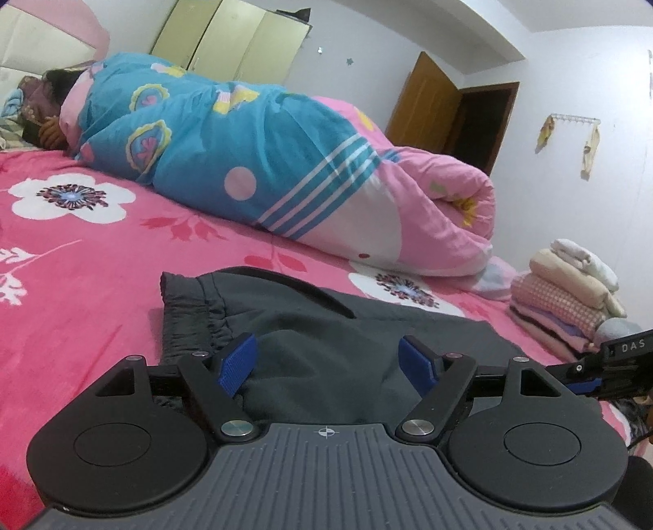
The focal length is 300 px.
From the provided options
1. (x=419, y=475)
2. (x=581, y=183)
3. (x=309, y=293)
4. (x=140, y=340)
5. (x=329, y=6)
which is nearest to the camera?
(x=419, y=475)

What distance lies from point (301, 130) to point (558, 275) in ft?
2.049

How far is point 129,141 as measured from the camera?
472 mm

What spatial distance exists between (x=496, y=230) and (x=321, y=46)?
2030 millimetres

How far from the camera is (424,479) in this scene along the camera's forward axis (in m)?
0.045

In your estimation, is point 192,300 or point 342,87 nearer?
point 192,300

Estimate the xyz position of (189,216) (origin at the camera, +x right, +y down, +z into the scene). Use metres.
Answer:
(-0.235, -0.086, 0.478)

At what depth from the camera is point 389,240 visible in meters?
0.548

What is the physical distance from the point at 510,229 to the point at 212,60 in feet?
7.388

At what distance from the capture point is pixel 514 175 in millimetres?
1718

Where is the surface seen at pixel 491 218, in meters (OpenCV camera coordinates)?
(0.442, -0.132, 0.736)

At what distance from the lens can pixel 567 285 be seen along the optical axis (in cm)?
52.3

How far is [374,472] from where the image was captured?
0.156 feet

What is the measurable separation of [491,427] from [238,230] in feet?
1.623

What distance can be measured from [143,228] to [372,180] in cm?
36.2

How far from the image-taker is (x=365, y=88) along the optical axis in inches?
91.25

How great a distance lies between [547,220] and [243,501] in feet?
6.248

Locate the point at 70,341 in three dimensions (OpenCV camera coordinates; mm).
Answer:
(-158, 46, 134)

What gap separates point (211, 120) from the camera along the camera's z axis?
0.497m

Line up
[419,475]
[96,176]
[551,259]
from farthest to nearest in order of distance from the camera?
[551,259] > [96,176] > [419,475]

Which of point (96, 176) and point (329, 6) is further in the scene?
point (329, 6)

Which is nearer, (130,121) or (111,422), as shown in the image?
(111,422)

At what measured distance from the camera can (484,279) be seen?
78.6cm
